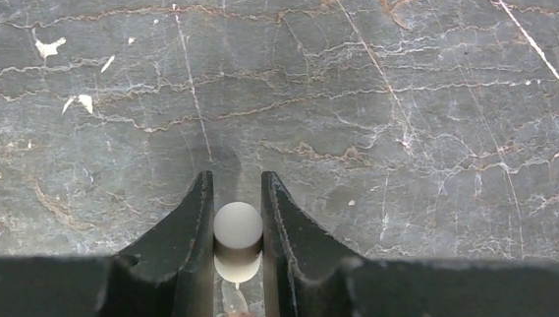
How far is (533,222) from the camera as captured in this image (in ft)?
0.761

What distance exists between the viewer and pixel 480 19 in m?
0.214

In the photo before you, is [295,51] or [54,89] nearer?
[54,89]

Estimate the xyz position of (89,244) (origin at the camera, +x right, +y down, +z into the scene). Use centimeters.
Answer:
(-7.5, 3.4, 16.4)

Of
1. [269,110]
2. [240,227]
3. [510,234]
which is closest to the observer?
[240,227]

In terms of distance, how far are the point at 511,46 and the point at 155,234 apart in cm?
20.8

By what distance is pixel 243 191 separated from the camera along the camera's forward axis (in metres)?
0.182

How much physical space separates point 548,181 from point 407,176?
3.33 inches

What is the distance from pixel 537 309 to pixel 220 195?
0.498 ft

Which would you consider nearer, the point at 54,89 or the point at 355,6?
the point at 54,89

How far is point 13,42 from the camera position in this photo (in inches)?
5.92

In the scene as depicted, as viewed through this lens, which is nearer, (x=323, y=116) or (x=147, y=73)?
(x=147, y=73)

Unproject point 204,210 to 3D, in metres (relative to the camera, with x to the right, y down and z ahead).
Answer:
(-0.019, 0.013, 0.106)

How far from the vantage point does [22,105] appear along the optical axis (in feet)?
0.502

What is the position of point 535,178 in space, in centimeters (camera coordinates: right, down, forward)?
(13.2, 1.0, 23.1)

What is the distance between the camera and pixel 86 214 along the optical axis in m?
0.163

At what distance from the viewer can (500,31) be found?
0.717ft

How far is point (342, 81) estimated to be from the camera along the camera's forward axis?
193 millimetres

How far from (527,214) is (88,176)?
0.214m

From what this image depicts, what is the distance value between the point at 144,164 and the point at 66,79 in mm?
45

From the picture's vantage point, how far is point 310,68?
18.8cm

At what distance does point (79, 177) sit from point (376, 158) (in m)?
0.130

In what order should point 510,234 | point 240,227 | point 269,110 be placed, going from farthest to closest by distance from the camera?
point 510,234
point 269,110
point 240,227
